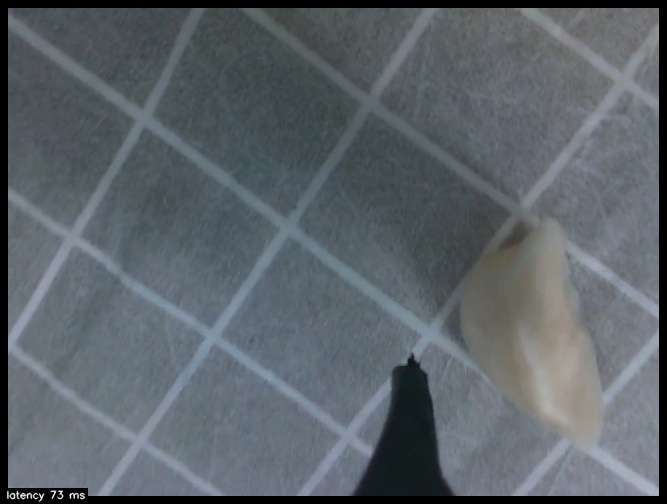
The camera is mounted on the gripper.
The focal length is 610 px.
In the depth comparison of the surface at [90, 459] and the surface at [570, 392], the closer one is the surface at [570, 392].
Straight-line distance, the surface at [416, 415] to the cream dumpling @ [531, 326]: 6.3 cm.
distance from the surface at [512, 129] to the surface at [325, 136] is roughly 4.8 cm
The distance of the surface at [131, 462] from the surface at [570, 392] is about 12.8 cm.
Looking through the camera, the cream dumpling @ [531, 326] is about 14.8 cm away.
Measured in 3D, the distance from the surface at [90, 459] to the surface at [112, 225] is 7.4 cm.
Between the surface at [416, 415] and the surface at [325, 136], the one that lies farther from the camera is the surface at [325, 136].
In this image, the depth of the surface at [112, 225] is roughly 17.1 cm.
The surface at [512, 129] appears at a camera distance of 15.8 cm.
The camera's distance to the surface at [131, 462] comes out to 18.5 cm.
